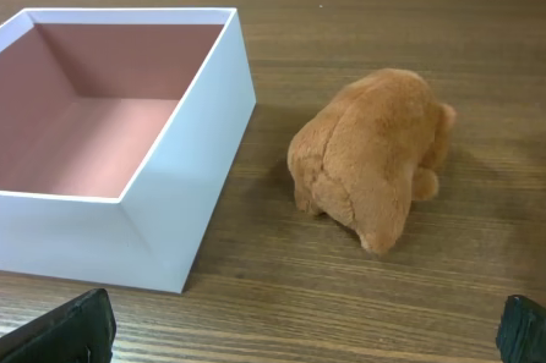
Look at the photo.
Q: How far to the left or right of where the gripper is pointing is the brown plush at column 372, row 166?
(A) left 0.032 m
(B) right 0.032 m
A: B
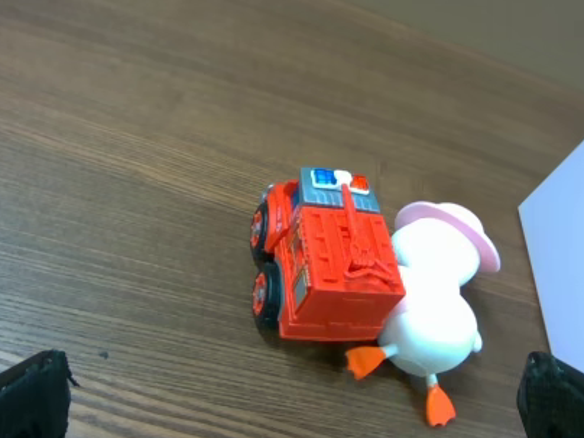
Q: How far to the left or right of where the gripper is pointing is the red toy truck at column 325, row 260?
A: right 0.013 m
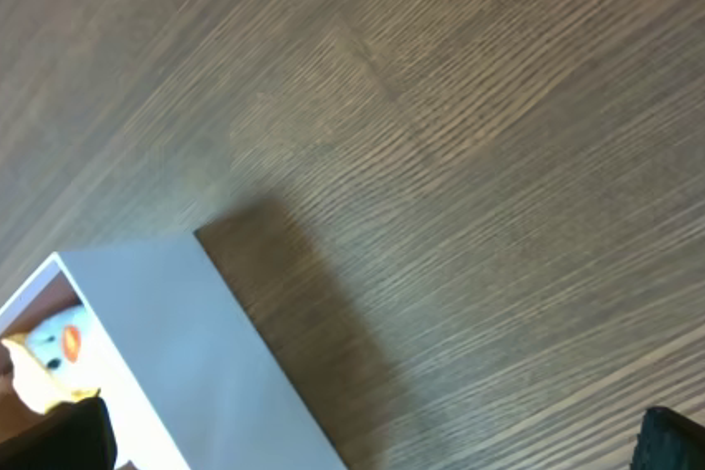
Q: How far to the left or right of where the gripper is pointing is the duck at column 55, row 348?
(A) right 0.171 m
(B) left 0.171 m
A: B
